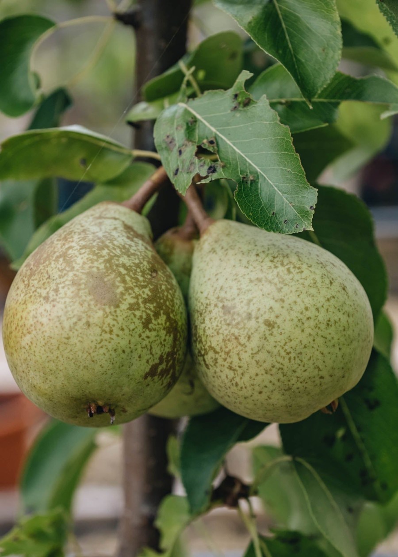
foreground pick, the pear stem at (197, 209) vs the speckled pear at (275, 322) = The speckled pear.
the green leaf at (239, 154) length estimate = 7 centimetres.
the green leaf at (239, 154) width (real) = 5 centimetres.
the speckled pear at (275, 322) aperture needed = 7 centimetres.
